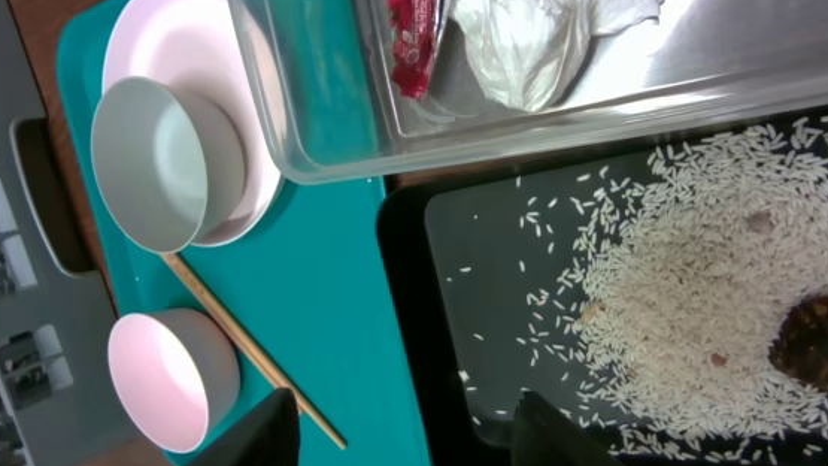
| approach-axis distance from the gripper tips to the plate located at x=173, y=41 (centimetres) | 31.0 |
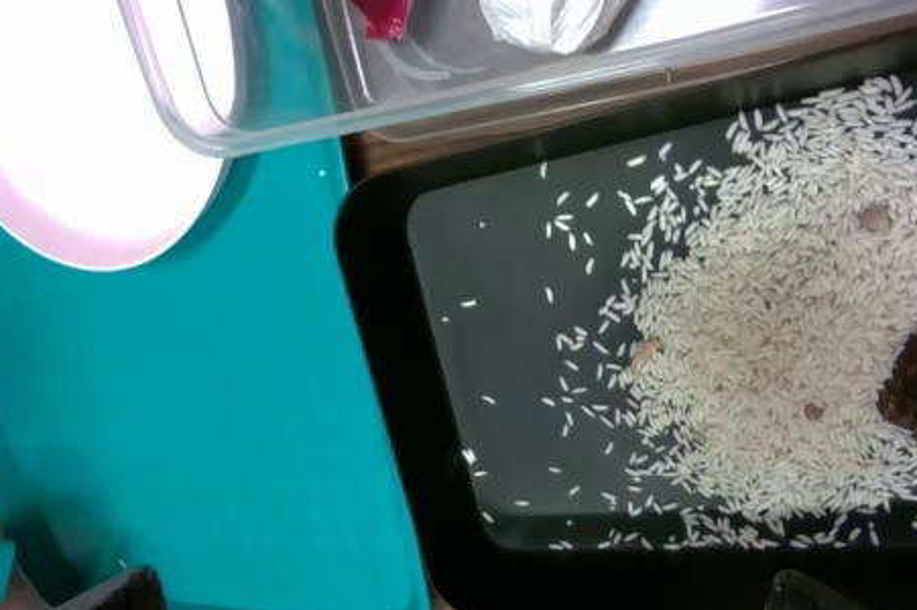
| approach-axis distance from the gripper tips to the teal tray located at x=157, y=383 (centimetres) | 24.3 |
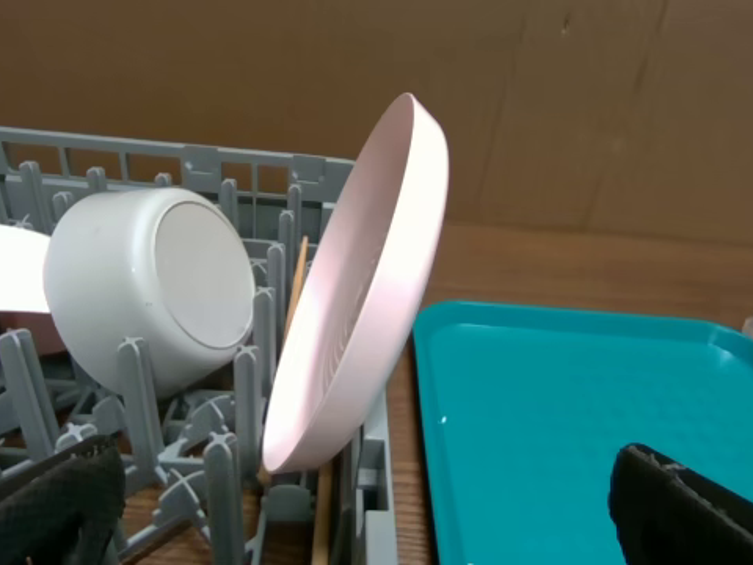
| approach-axis distance from the gripper tips to the teal tray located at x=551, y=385 (centimetres) | 23.3 |
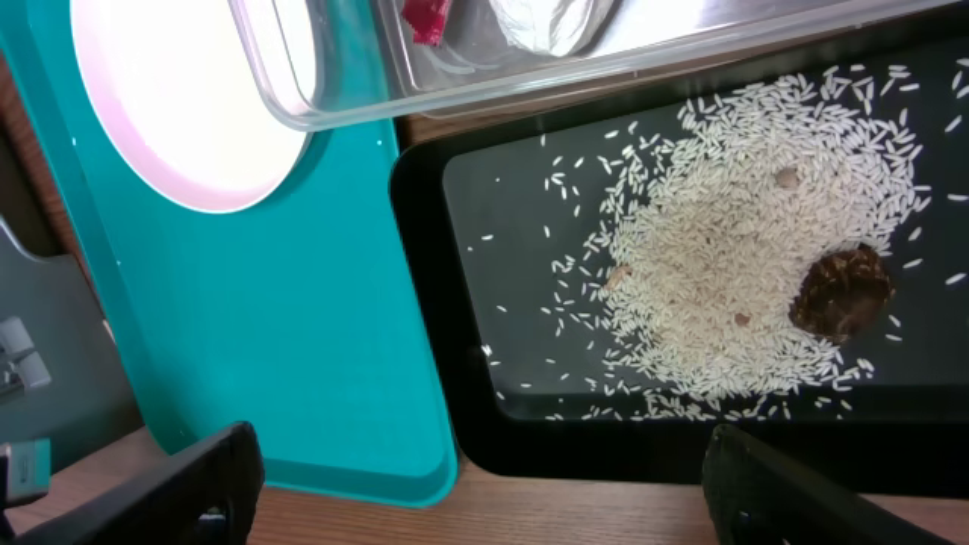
| approach-axis distance from the gripper tips to the teal tray located at x=261, y=302 (centimetres) | 24.1 |
